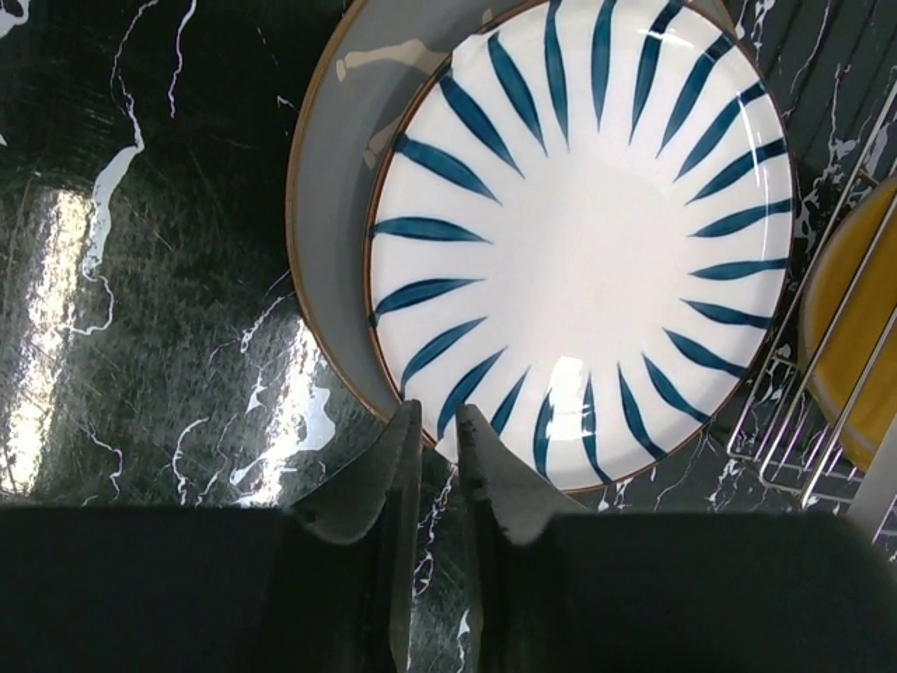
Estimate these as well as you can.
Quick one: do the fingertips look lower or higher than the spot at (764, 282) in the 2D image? Lower
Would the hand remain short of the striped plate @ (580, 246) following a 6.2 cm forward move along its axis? Yes
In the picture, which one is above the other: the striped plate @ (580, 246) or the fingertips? The striped plate @ (580, 246)
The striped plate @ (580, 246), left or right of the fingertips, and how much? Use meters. 0.056 m right
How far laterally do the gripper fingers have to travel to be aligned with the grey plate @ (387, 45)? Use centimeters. 1.8 cm left
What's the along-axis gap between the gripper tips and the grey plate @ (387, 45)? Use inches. 3.8 in
